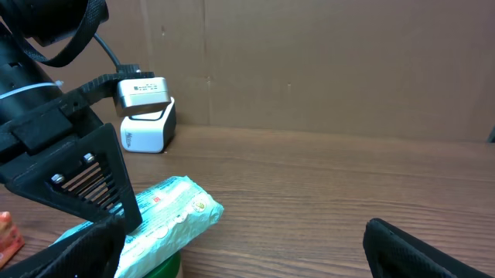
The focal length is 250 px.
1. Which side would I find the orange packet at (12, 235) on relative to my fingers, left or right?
Left.
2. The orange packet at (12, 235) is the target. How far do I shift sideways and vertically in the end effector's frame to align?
275mm left; 155mm down.
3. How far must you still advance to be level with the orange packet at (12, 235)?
145mm.
